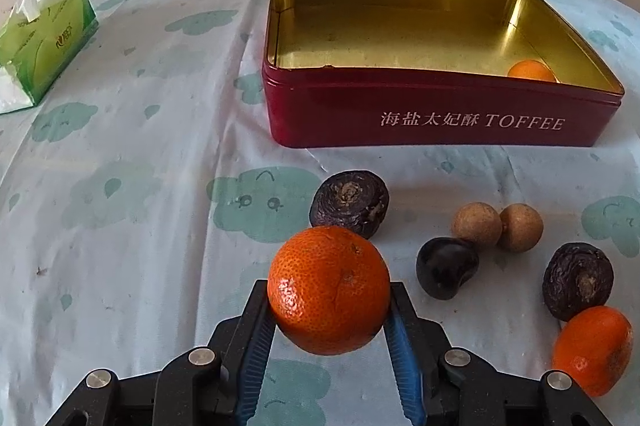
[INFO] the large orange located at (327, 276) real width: 3.6 centimetres.
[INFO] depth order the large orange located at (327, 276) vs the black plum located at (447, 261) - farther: The black plum.
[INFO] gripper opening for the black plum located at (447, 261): 2.7 centimetres.
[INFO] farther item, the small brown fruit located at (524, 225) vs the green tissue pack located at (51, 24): The green tissue pack.
